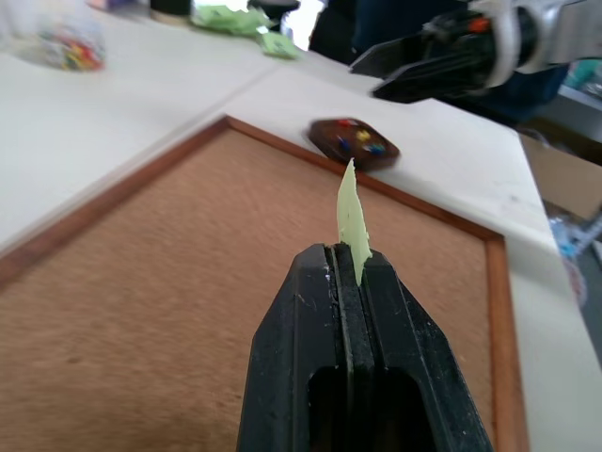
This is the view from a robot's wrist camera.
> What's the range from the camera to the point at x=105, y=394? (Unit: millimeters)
164 mm.
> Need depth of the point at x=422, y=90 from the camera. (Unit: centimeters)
29.4 cm.
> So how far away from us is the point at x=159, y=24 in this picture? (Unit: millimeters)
604 mm.
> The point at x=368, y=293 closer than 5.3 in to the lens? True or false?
True.
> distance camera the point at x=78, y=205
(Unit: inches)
9.8 in.
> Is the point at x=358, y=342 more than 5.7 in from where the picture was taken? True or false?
False.
